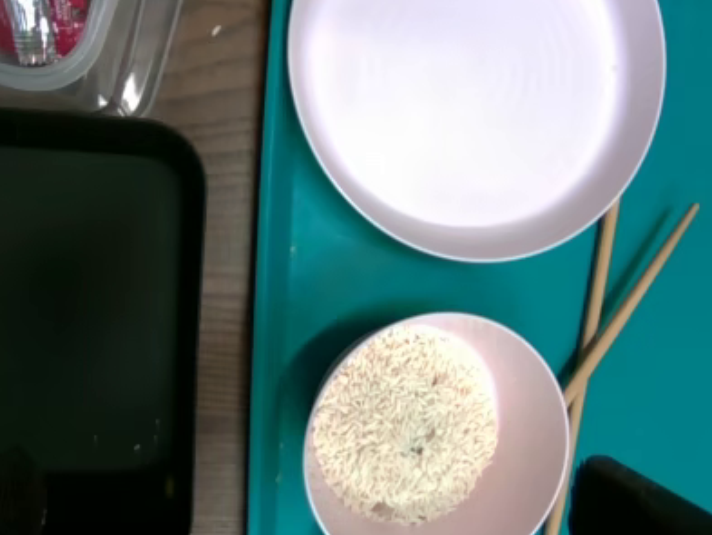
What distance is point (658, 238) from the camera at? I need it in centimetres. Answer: 32.9 cm
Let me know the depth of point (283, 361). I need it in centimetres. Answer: 28.0 cm
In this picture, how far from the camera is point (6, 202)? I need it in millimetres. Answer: 244 mm
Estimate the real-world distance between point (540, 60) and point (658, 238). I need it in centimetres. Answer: 11.6 cm
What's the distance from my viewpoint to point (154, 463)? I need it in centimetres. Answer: 26.8 cm
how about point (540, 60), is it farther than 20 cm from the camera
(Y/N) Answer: Y
